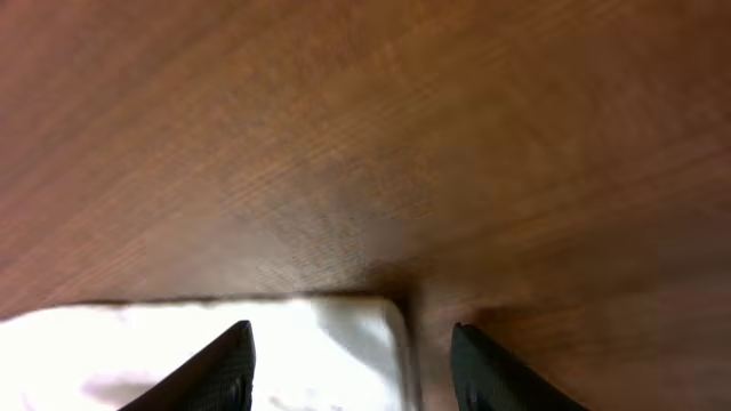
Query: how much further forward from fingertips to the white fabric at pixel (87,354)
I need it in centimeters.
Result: approximately 5.8 cm
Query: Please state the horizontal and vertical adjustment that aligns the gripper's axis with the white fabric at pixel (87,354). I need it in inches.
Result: 5.2 in to the left / 2.7 in down
